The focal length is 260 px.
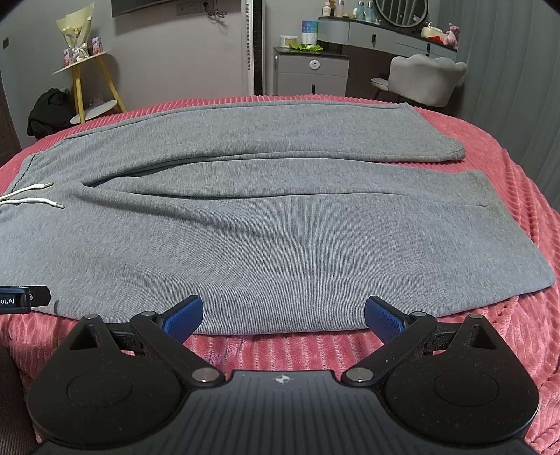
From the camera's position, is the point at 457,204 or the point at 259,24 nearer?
the point at 457,204

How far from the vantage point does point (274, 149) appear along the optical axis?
374 mm

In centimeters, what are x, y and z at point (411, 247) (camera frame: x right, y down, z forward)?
(13.6, 0.8, 25.6)

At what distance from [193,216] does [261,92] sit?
1.512 meters

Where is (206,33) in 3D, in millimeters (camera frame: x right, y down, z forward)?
(-541, -1436, 1335)

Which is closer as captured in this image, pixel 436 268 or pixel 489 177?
pixel 436 268

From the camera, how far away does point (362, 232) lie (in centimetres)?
27.3

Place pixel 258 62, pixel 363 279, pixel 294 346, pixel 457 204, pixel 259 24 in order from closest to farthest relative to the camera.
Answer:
1. pixel 294 346
2. pixel 363 279
3. pixel 457 204
4. pixel 259 24
5. pixel 258 62

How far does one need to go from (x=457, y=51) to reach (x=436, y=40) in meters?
0.184

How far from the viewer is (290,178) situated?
0.330m

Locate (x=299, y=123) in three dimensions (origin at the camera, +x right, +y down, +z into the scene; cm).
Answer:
(2.9, -21.7, 45.4)

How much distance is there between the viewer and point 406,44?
3.545 ft

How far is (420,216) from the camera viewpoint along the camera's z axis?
287mm

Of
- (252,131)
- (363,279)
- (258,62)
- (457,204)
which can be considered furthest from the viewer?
(258,62)

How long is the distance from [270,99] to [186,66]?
146.3cm

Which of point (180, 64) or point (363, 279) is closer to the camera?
point (363, 279)

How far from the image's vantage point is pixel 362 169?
1.163ft

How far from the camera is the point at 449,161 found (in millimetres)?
402

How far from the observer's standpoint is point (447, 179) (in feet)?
1.136

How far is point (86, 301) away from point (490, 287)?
41.4 cm

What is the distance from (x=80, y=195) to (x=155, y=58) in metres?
1.777

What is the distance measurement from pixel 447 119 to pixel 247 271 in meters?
0.673

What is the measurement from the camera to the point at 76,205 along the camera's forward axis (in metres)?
0.295
